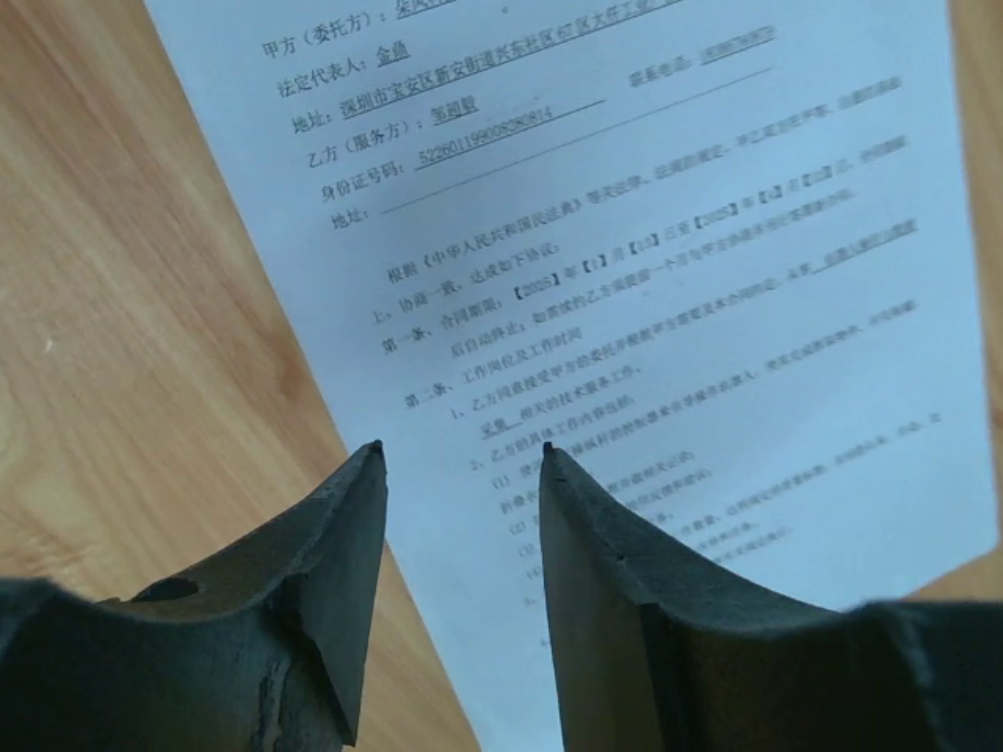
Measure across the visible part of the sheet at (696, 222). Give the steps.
Physical size ~ 21.1 cm
Edge pixels: (321, 389), (955, 107)
Apparent size = sqrt((955 - 321)**2 + (389 - 107)**2) = 694 px
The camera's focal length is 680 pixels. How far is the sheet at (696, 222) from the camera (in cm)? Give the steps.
Depth = focal length * physical size / apparent size = 680 * 21.1 / 694 = 20.7 cm
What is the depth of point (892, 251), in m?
0.216
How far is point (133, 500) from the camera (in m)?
0.187
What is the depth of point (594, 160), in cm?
18.8
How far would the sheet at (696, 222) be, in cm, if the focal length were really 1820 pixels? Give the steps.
Depth = focal length * physical size / apparent size = 1820 * 21.1 / 694 = 55.3 cm
